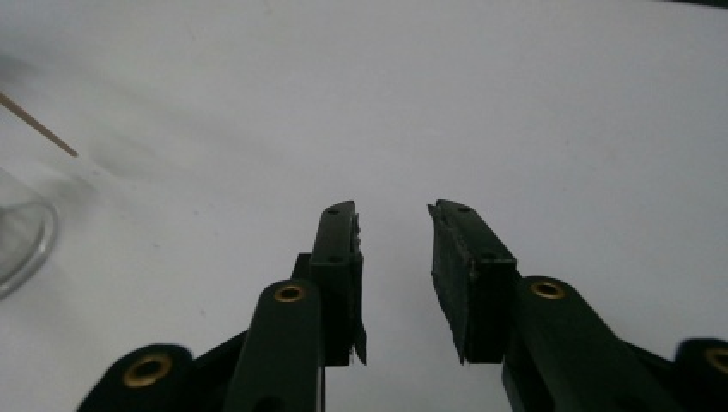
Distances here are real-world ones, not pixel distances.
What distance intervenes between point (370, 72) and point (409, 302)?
0.571ft

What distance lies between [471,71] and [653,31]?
134mm

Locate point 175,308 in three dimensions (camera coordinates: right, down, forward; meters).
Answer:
(-0.092, 0.050, 0.183)

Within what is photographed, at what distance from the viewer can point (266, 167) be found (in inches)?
9.04

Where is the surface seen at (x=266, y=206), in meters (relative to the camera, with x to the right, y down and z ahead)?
(-0.055, 0.001, 0.212)

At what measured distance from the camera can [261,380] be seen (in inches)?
2.04

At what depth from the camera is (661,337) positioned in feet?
0.492

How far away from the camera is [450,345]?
15.8 centimetres

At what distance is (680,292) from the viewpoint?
159 mm

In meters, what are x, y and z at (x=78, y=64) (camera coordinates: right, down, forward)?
(-0.255, -0.126, 0.330)

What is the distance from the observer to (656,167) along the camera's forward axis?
0.647ft

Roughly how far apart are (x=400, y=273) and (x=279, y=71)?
0.192 metres

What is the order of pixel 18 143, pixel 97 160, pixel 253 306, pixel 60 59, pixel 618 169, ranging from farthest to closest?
pixel 60 59
pixel 18 143
pixel 97 160
pixel 618 169
pixel 253 306

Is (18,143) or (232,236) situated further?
(18,143)

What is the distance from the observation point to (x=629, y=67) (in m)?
0.244

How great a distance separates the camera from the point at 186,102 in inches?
10.94

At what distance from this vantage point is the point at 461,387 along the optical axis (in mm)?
148

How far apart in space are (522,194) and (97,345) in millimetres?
224

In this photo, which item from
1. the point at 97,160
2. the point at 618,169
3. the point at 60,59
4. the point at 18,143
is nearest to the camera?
the point at 618,169

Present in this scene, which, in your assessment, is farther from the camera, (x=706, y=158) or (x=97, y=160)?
(x=97, y=160)

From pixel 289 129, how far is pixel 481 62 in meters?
0.143

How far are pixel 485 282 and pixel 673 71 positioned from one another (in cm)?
26.2

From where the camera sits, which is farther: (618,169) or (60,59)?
(60,59)
